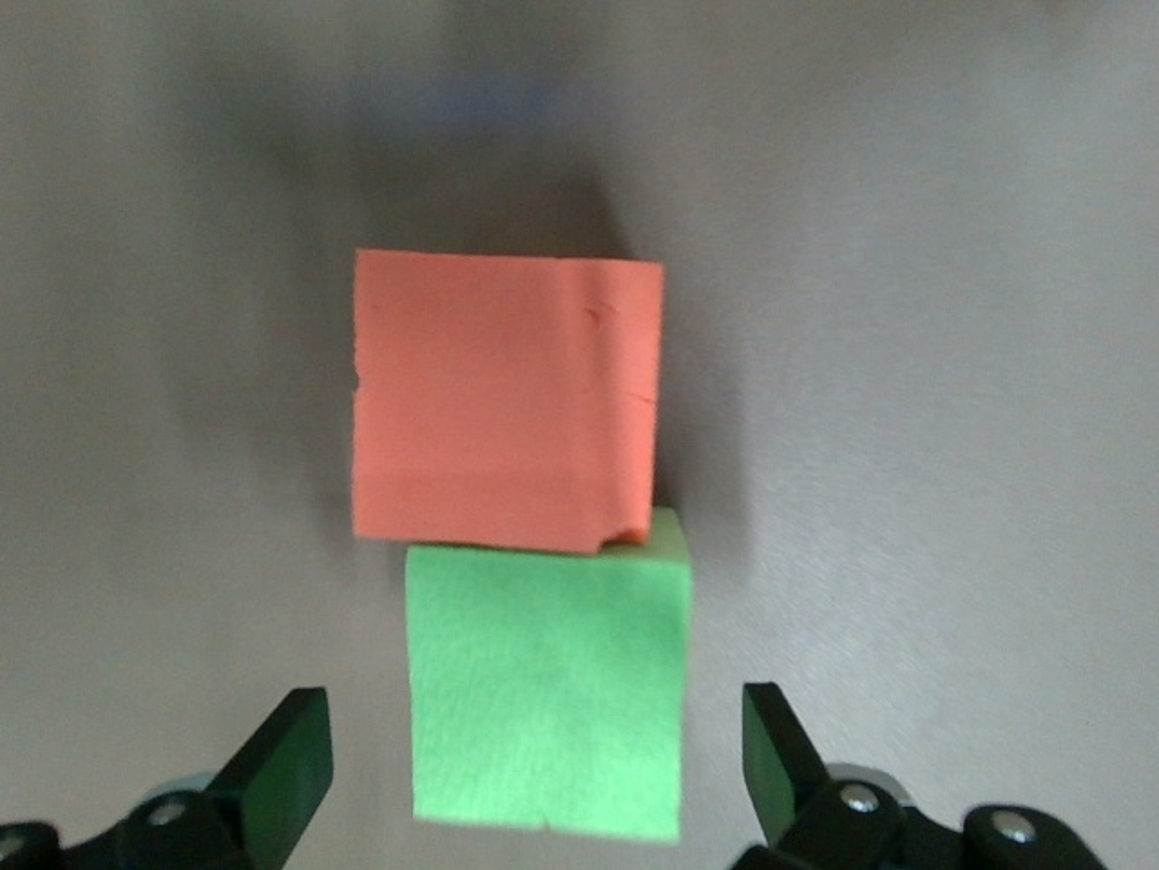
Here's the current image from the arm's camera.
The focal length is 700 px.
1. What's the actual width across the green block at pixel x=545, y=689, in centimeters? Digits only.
5.8
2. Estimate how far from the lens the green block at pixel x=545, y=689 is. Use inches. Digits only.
5.8
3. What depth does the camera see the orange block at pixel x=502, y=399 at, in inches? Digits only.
5.5
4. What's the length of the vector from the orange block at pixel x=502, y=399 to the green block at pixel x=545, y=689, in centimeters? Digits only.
6.2
